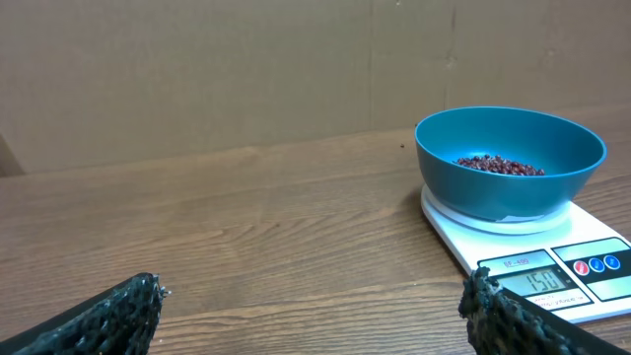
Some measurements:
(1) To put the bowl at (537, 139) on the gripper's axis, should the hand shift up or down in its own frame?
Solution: Down
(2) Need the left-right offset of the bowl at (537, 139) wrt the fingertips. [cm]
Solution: Right: 25.3 cm
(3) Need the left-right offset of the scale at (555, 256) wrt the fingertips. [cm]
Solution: Right: 21.6 cm
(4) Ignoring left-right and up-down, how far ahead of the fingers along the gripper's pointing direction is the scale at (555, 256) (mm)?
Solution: 156 mm
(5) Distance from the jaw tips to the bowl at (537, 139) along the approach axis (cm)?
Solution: 27.6 cm
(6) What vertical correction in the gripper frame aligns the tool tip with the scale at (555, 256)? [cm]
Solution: Down: 11.7 cm
